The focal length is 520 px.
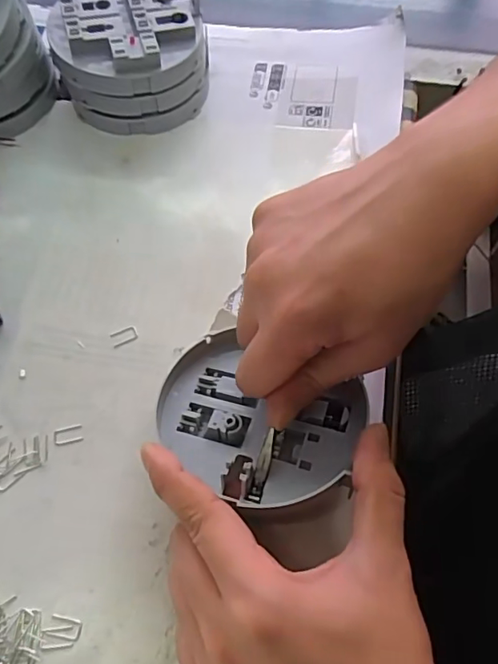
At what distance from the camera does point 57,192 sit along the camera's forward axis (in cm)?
35.8

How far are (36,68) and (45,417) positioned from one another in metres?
0.244

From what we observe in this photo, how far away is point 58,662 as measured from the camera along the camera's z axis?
228mm

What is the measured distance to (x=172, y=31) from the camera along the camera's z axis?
0.357 meters

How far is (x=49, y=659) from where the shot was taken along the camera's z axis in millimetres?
228

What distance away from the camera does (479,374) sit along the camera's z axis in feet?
1.367

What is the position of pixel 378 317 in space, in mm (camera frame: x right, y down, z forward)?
(53, -5, 220)

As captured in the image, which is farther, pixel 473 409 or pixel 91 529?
pixel 473 409

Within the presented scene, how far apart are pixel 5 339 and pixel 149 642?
7.32 inches

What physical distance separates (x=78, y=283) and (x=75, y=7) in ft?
0.610

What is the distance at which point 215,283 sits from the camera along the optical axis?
0.331 m

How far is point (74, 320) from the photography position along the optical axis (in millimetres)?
314

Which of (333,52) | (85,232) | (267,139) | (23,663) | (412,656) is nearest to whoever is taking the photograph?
(412,656)

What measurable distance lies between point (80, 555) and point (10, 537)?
3.8 centimetres

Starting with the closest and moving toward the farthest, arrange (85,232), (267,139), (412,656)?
(412,656)
(85,232)
(267,139)

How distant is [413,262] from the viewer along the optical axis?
21.8 centimetres

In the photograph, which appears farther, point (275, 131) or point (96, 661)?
point (275, 131)

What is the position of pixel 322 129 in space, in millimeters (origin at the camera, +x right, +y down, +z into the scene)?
(52, -143, 389)

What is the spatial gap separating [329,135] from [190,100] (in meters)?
0.101

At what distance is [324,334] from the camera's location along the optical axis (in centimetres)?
21.9

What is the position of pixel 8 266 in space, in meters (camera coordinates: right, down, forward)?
(-0.153, -0.041, 0.329)

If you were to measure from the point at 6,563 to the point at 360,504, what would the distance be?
0.176 m
